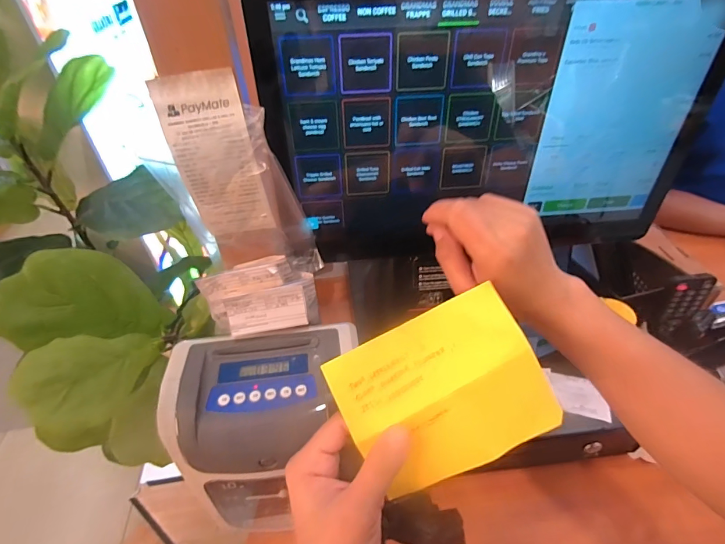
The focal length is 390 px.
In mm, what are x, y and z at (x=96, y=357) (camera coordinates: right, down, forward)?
(-249, 80, 361)

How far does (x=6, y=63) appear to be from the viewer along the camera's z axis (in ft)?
1.64

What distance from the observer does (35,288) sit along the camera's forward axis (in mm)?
368

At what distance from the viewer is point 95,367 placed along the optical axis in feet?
1.17

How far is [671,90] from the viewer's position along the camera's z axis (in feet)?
1.03

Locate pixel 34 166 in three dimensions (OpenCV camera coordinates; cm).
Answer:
(-46.3, -14.9, 54.4)

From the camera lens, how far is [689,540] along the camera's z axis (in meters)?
0.41

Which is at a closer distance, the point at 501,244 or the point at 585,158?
the point at 501,244

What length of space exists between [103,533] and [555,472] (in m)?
1.74

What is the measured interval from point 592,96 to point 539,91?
44 millimetres

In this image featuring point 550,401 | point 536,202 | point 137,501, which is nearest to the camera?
point 550,401

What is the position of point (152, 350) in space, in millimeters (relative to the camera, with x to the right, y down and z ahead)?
(-223, 83, 409)

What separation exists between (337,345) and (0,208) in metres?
0.50

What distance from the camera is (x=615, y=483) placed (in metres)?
0.46

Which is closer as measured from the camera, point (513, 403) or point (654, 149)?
point (513, 403)

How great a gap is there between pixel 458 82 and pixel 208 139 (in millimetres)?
192

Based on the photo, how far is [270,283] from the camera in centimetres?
35.8

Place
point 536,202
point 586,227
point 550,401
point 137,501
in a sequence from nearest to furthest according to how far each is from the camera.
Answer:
1. point 550,401
2. point 536,202
3. point 586,227
4. point 137,501

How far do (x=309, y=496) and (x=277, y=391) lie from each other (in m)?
0.13

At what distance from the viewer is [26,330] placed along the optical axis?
37.3 centimetres

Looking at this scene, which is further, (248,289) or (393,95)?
(248,289)

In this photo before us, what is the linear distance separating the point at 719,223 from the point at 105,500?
212.1cm

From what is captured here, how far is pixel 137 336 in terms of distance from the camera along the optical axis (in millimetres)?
397
